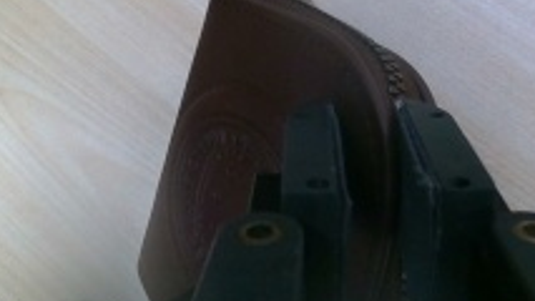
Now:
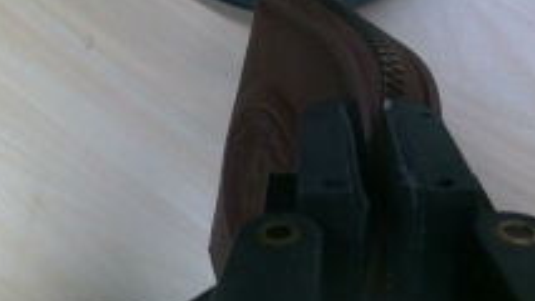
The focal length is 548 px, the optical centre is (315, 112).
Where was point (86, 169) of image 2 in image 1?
[63, 53]
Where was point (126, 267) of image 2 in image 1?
[106, 187]
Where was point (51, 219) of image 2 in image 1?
[16, 120]
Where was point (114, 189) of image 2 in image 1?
[96, 81]
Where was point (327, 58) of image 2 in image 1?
moved
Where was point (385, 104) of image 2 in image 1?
on the gripper
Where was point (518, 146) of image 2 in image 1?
out of view
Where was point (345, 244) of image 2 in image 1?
on the gripper
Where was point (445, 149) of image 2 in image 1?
on the gripper
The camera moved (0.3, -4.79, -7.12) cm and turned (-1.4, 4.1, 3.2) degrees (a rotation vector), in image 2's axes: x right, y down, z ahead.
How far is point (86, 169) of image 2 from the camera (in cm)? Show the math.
In image 1: (63, 53)
Lens distortion: small
With the camera's turn undone = (63, 53) rotated by (1.4, -4.1, -3.2) degrees = (10, 53)
Disparity in y = 53 - 169 = -116 px
Pixels from centre = 53 - 112 = -59 px
Depth = (focal length · move down - pixels from centre · move ahead) / disparity = (548 · (-4.79) - (-59) · (-7.12)) / (-116) = (-2624.92 - 420.08) / (-116) = -3045 / (-116) = 26.2 cm
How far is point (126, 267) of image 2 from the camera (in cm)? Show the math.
In image 1: (106, 187)
Lens distortion: small
With the camera's turn undone = (106, 187) rotated by (1.4, -4.1, -3.2) degrees = (65, 188)
Disparity in y = 188 - 267 = -79 px
Pixels from centre = 188 - 112 = 76 px
Depth = (focal length · move down - pixels from centre · move ahead) / disparity = (548 · (-4.79) - 76 · (-7.12)) / (-79) = (-2624.92 - (-541.12)) / (-79) = -2083.8 / (-79) = 26.4 cm
